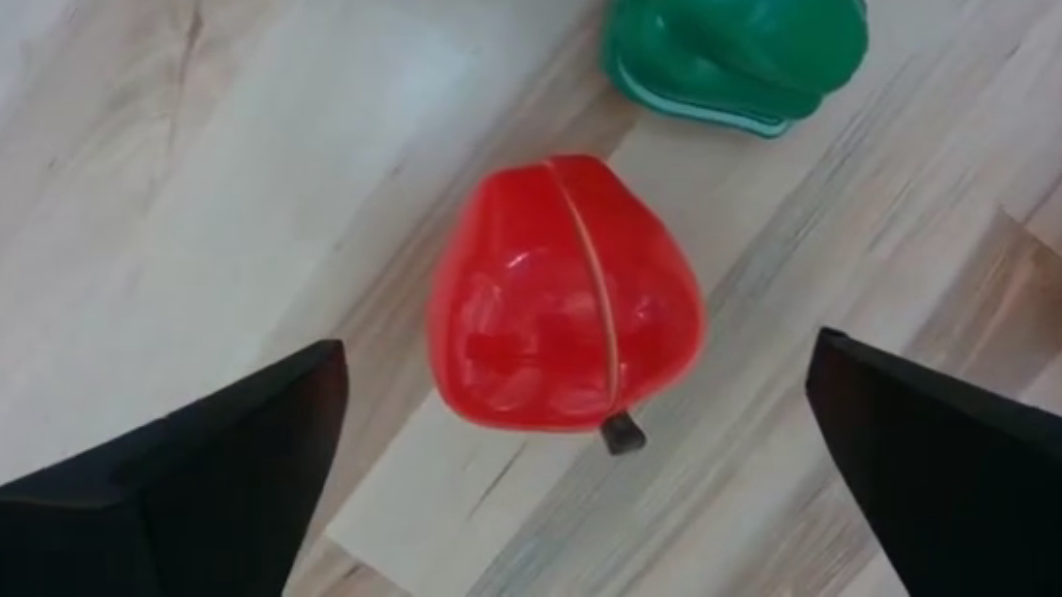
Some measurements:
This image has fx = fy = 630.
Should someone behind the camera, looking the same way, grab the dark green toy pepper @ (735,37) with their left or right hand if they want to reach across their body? left
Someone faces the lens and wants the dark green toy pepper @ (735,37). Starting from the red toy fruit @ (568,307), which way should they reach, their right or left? left
